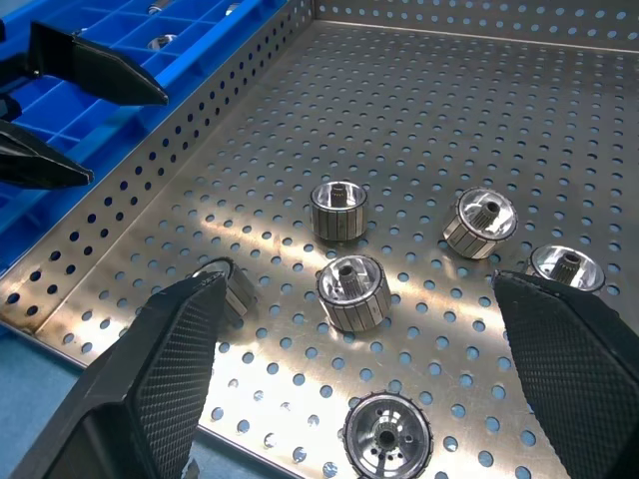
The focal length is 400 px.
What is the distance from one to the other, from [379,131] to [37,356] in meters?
0.30

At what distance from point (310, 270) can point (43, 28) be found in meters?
0.20

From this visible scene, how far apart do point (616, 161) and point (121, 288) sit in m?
0.36

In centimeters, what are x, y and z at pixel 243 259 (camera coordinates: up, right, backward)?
(-1.4, -4.8, -27.0)

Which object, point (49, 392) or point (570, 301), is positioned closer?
point (570, 301)

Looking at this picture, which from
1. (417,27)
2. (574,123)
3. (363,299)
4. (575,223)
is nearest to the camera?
(363,299)

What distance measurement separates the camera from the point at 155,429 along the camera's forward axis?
0.06 meters

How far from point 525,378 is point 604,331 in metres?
0.03

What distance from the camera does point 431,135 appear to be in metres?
0.33

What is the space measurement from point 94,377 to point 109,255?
0.792ft

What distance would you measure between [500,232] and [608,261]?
7.4 cm

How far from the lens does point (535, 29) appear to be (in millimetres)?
395

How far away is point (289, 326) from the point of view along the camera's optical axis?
0.23 meters

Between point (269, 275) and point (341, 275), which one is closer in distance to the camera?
point (341, 275)

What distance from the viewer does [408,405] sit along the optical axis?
0.17 m

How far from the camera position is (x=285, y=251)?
0.886 feet

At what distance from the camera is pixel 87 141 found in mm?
241

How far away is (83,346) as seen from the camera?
236 mm

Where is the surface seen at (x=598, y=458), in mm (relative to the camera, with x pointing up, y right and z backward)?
(-37, 47, -65)

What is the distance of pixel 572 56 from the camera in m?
0.37

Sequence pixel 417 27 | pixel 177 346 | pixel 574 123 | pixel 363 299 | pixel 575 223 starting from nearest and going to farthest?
1. pixel 177 346
2. pixel 363 299
3. pixel 575 223
4. pixel 574 123
5. pixel 417 27

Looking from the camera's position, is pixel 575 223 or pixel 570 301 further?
pixel 575 223

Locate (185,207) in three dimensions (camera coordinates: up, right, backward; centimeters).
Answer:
(2.4, -9.9, -30.4)
